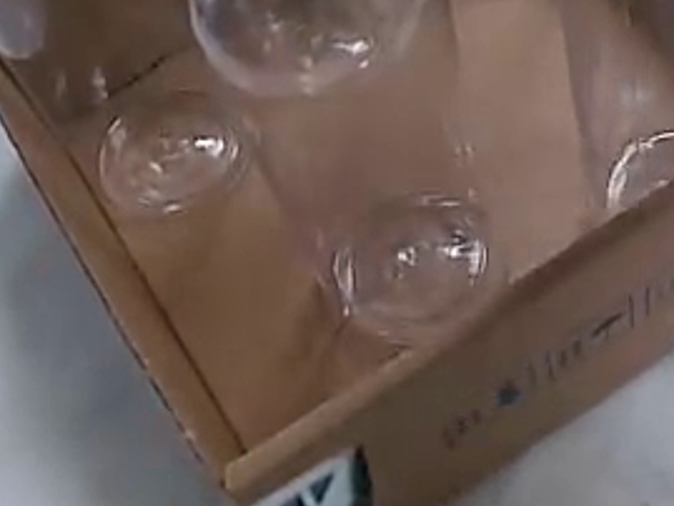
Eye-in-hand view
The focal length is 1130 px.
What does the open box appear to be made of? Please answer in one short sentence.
The box appears to be made of cardboard.

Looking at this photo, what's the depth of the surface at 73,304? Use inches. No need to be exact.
~13 inches

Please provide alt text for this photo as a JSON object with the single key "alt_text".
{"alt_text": "Several transparent, rounded objects inside an open brown box on a pale surface."}

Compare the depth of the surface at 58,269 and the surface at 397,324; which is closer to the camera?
The surface at 397,324

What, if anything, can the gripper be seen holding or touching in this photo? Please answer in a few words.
Nothing; no gripper is visible.

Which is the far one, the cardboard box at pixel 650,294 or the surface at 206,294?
The surface at 206,294

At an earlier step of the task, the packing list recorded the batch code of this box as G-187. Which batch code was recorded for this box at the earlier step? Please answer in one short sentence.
The recorded batch code was G-187.

